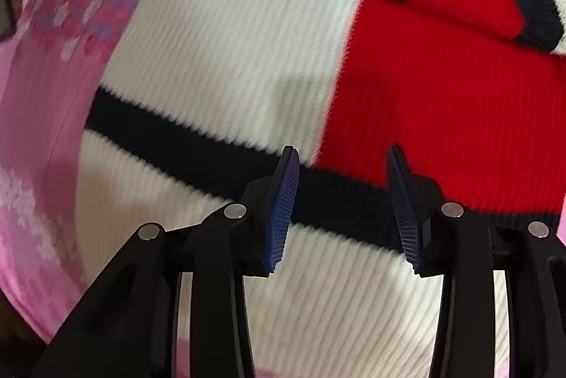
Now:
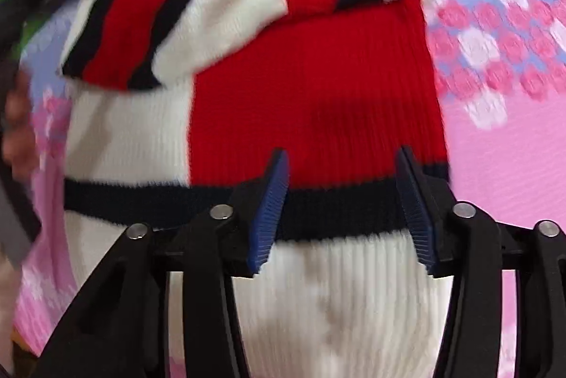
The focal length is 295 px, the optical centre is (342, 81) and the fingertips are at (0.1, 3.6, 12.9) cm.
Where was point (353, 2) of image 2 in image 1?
[526, 41]
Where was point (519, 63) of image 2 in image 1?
out of view
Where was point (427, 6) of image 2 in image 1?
out of view
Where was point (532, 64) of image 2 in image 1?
out of view
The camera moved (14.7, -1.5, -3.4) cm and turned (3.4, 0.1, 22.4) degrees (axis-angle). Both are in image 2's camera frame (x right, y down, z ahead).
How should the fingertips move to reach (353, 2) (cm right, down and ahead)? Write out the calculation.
Match in image 1: (526, 41)
Lens distortion: too large to triangulate
Estimated depth ≈ 29.2 cm
Right of the camera ≈ 1.2 cm
Down from the camera ≈ -8.0 cm
From the fingertips = (right, down, depth) − fingertips = (1.2, -8.0, 29.2) − (0.1, 3.6, 12.9) = (1.1, -11.6, 16.3) cm
Is that point where the fingertips would close? no
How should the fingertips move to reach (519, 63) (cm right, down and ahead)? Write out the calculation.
Match in image 1: out of view, so can't triangulate
Estimated depth ≈ 25.8 cm
Right of the camera ≈ 17.8 cm
Down from the camera ≈ -1.9 cm
From the fingertips = (right, down, depth) − fingertips = (17.8, -1.9, 25.8) − (0.1, 3.6, 12.9) = (17.7, -5.5, 12.9) cm
Is that point where the fingertips would close? no
